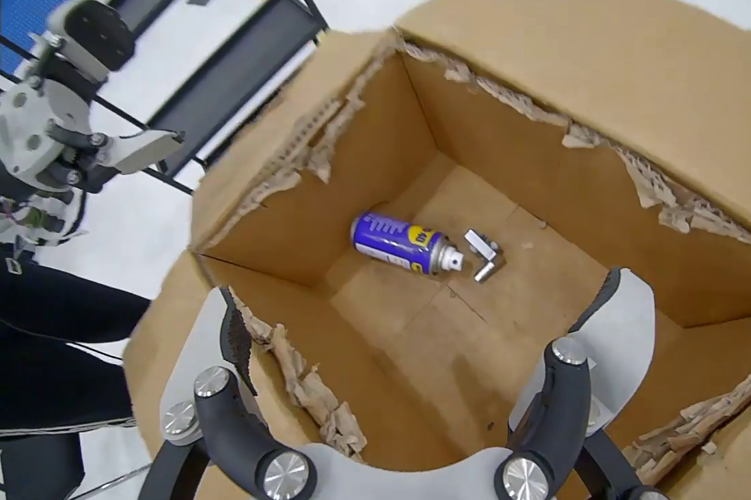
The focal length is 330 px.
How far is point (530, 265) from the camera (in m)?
0.31
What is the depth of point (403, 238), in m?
0.31
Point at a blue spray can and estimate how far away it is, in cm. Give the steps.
Position in the image: (411, 246)
Opposite edges: (351, 229), (462, 261)
Size in the image = √((462 - 351)² + (261 - 229)²) = 116 px
Real size ≈ 11.6 cm
Distance = focal length · real size / size in the image = 330 · 11.6 / 116 = 33.0 cm
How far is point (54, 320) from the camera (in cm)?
61.8
